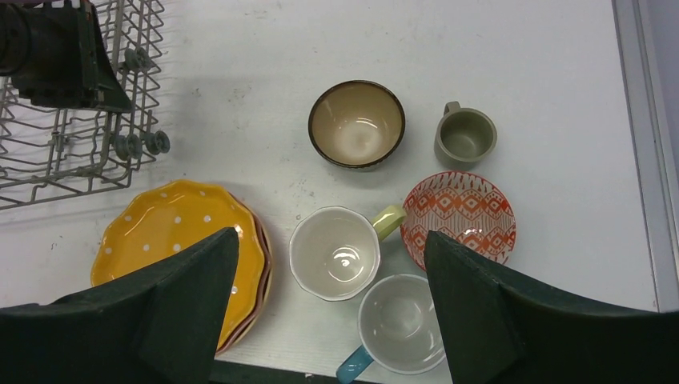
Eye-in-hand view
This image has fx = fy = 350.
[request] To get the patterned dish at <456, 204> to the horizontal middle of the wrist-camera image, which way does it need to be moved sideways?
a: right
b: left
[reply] b: left
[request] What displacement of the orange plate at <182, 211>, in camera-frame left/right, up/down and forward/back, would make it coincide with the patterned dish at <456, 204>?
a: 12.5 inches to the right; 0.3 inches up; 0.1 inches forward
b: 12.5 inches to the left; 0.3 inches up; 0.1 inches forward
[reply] a: 12.5 inches to the right; 0.3 inches up; 0.1 inches forward
